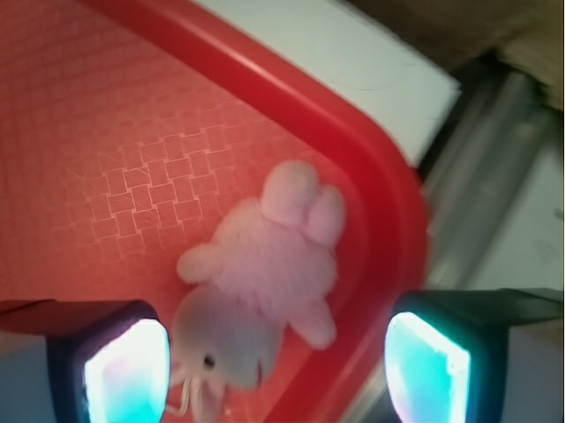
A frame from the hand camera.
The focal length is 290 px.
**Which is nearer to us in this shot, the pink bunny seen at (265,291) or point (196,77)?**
The pink bunny seen at (265,291).

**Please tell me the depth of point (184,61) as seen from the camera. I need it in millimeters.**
Roughly 112 mm.

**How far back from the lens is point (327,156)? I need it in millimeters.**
Roughly 114 mm.

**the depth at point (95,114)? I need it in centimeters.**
Roughly 11.2 cm.

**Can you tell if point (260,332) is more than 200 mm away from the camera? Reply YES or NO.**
NO.

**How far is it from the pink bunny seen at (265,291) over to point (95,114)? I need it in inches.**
Roughly 3.8 in.

